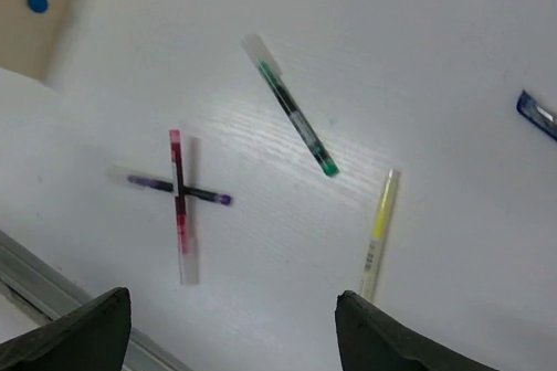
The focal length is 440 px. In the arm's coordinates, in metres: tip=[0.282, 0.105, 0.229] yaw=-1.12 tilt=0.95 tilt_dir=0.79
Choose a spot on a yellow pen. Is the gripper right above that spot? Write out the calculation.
Yellow pen: at (382, 232)
Going straight down, the gripper lands at: (358, 269)
Error right in the picture ≈ 0.019 m
Error up in the picture ≈ 0.028 m
Picture right, in the arm's axes = (cos(yaw), sin(yaw)) = (cos(-1.12), sin(-1.12)) = (0.436, -0.900)
Picture up, in the arm's axes = (-sin(yaw), cos(yaw)) = (0.900, 0.436)
Move = error right × picture right + error up × picture up = 0.019 × (0.436, -0.900) + 0.028 × (0.900, 0.436) = (0.033, -0.005) m
New position = tip + move = (0.282, 0.105) + (0.033, -0.005) = (0.315, 0.100) m
Distance to move = √(0.033² + (-0.005)²) = 0.033 m
Lined up (within 0.02 m)? 0.033 ≥ 0.02, so no
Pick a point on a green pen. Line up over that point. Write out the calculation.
Green pen: at (254, 46)
Going straight down, the gripper lands at: (358, 269)
Error right in the picture ≈ -0.087 m
Error up in the picture ≈ 0.189 m
Picture right, in the arm's axes = (cos(yaw), sin(yaw)) = (cos(-1.12), sin(-1.12)) = (0.436, -0.900)
Picture up, in the arm's axes = (-sin(yaw), cos(yaw)) = (0.900, 0.436)
Move = error right × picture right + error up × picture up = -0.087 × (0.436, -0.900) + 0.189 × (0.900, 0.436) = (0.132, 0.161) m
New position = tip + move = (0.282, 0.105) + (0.132, 0.161) = (0.414, 0.266) m
Distance to move = √(0.132² + 0.161²) = 0.208 m
Lined up to begin with (within 0.02 m)? 0.208 ≥ 0.02, so no
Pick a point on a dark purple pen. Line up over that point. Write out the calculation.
Dark purple pen: at (156, 184)
Going straight down, the gripper lands at: (358, 269)
Error right in the picture ≈ -0.190 m
Error up in the picture ≈ 0.076 m
Picture right, in the arm's axes = (cos(yaw), sin(yaw)) = (cos(-1.12), sin(-1.12)) = (0.436, -0.900)
Picture up, in the arm's axes = (-sin(yaw), cos(yaw)) = (0.900, 0.436)
Move = error right × picture right + error up × picture up = -0.190 × (0.436, -0.900) + 0.076 × (0.900, 0.436) = (-0.014, 0.204) m
New position = tip + move = (0.282, 0.105) + (-0.014, 0.204) = (0.268, 0.309) m
Distance to move = √((-0.014)² + 0.204²) = 0.204 m
Lined up to begin with (within 0.02 m)? 0.204 ≥ 0.02, so no
